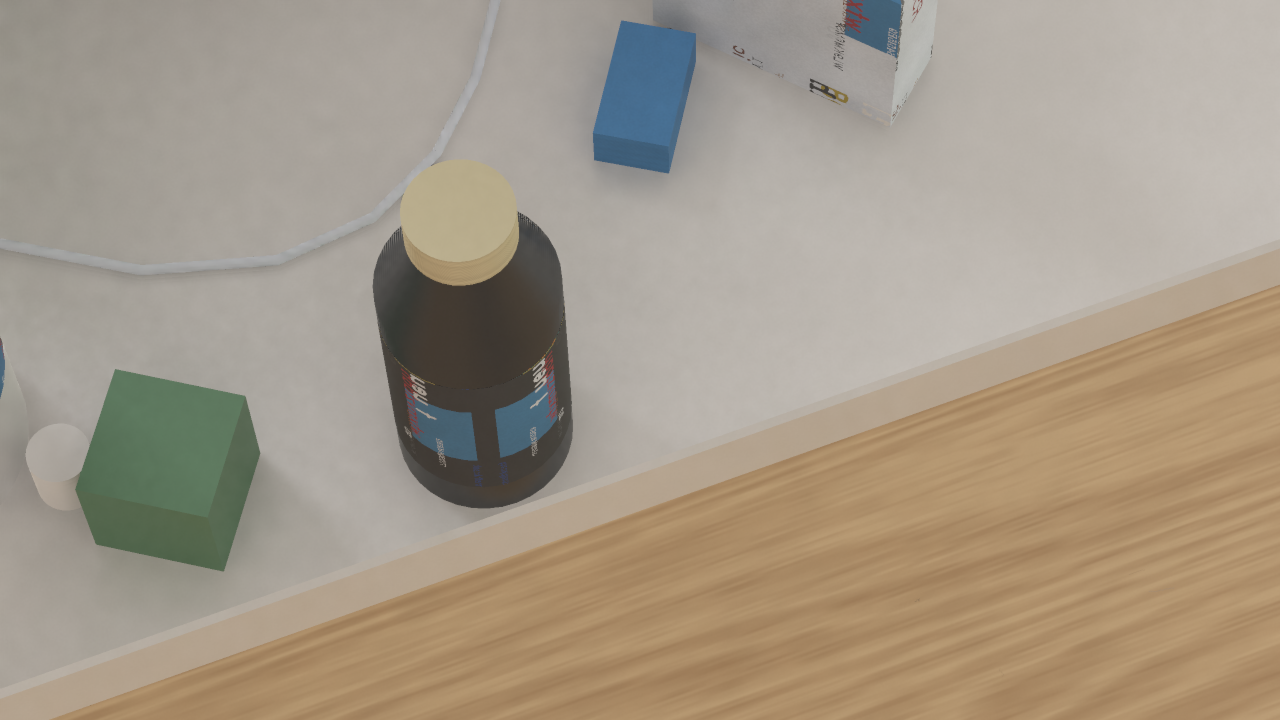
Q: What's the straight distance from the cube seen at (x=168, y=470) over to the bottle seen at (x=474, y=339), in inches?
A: 4.2 inches.
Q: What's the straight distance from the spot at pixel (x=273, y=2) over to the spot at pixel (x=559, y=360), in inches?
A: 7.5 inches.
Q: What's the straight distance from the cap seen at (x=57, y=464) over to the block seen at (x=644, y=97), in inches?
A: 8.1 inches.
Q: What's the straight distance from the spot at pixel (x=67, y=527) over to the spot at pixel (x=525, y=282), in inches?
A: 6.8 inches.
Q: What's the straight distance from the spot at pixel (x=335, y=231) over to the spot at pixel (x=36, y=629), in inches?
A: 5.8 inches.
